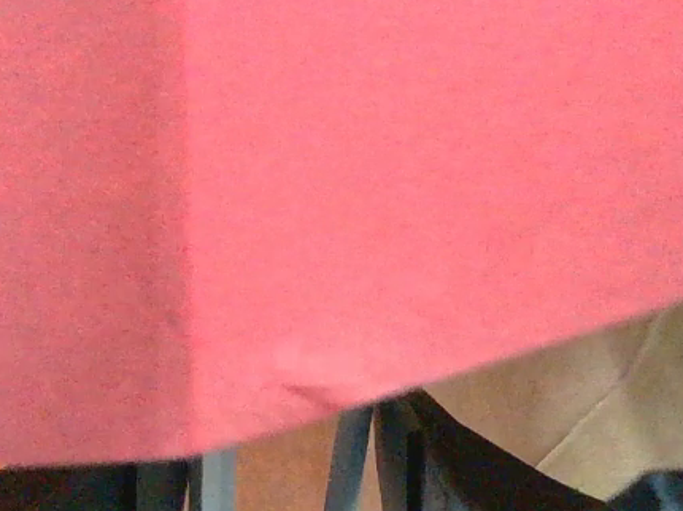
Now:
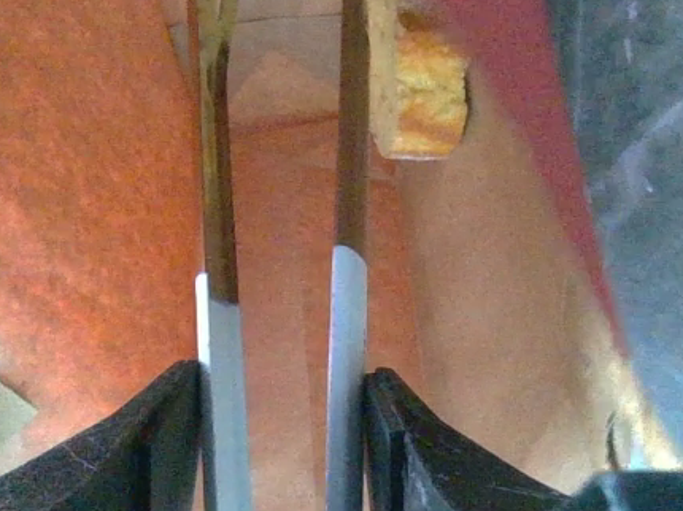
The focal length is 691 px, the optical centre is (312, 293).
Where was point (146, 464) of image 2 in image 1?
on the gripper
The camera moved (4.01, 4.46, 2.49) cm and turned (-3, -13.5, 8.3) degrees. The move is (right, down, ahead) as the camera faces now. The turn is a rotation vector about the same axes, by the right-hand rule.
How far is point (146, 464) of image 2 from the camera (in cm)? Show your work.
Same point in image 1: it moves with the camera, so can't triangulate
Estimated depth ≈ 9.6 cm
